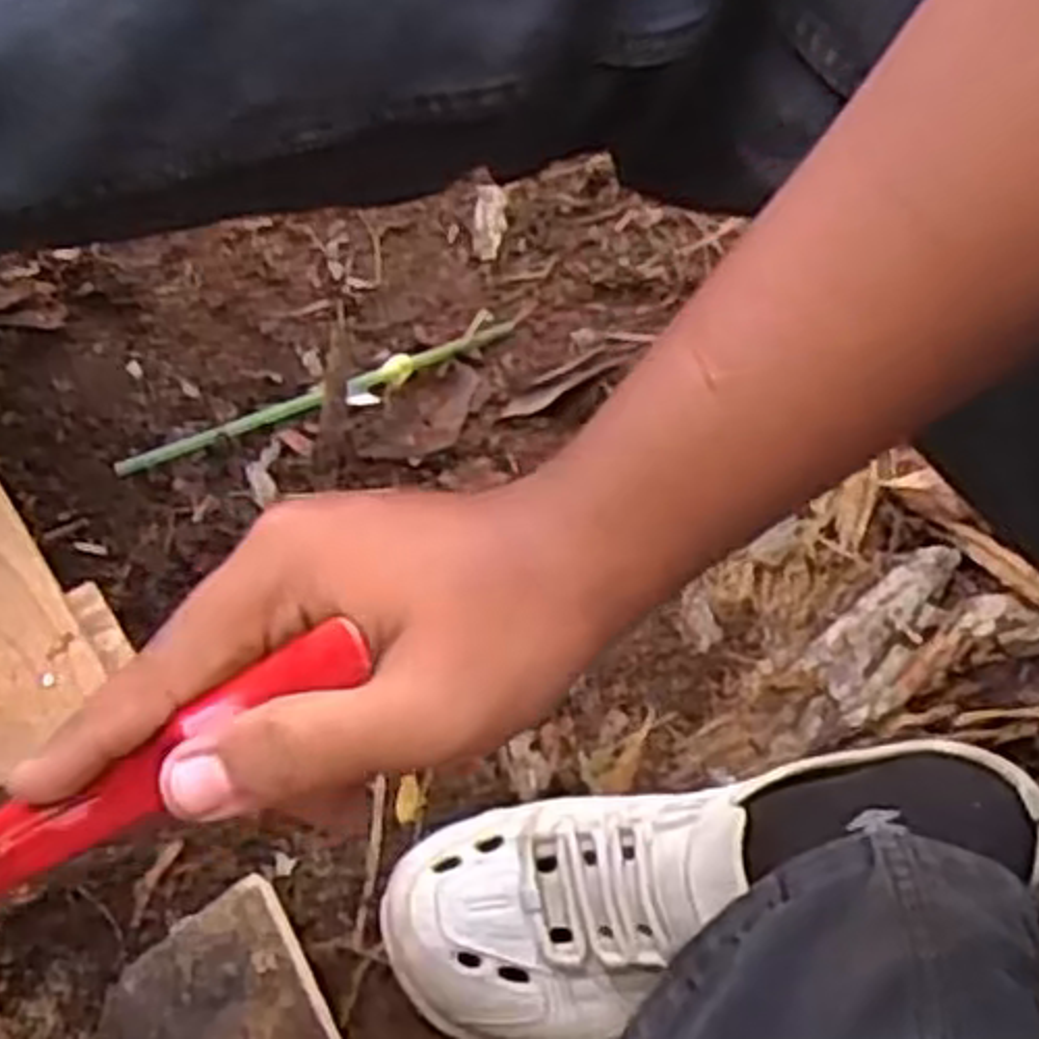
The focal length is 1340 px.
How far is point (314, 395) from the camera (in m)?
0.71
